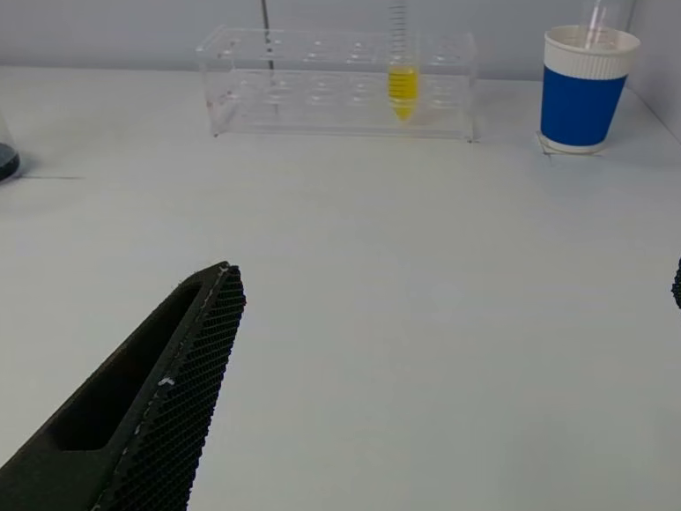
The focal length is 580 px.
Prompt: I'm curious how wide the blue paper cup is. Report lengths in centimetres.
Response: Approx. 6.3 cm.

Prompt: What size is the blue paper cup along its longest edge (centimetres)?
Response: Approx. 9.0 cm.

